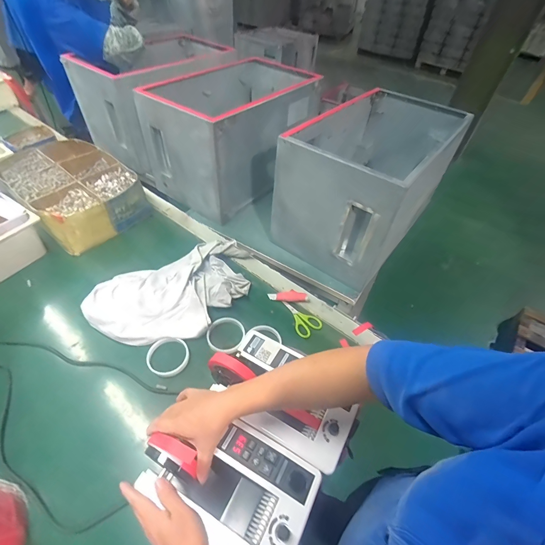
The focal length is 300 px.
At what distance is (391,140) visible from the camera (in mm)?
1023

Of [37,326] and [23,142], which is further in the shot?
[23,142]

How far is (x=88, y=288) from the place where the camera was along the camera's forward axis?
79.7 centimetres

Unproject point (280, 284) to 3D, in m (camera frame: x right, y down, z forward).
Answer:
(0.020, 0.032, 0.773)

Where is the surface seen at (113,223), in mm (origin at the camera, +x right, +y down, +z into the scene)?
(-451, -138, 849)

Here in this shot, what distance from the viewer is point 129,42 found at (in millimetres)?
1025

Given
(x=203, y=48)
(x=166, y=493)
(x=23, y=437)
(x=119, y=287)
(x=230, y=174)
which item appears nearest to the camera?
(x=166, y=493)

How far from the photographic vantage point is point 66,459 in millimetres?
511

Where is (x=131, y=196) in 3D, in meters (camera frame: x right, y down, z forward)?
(-0.400, -0.215, 0.851)

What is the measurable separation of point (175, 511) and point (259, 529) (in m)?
0.105

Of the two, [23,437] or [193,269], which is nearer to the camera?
[23,437]

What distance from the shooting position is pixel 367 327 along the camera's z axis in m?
0.700

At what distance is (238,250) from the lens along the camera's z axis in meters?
0.816

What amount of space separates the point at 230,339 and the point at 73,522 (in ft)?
1.241

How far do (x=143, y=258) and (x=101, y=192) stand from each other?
21.6cm

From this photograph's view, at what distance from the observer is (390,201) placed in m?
0.594

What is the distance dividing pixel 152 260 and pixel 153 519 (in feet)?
2.113

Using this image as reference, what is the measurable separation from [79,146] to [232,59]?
60.1 centimetres

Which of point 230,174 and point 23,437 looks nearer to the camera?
point 23,437

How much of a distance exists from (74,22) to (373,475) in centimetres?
157.5

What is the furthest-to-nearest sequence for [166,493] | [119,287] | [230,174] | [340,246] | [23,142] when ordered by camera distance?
[23,142]
[230,174]
[340,246]
[119,287]
[166,493]

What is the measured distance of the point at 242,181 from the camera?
91.1cm

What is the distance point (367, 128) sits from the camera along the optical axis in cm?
100.9
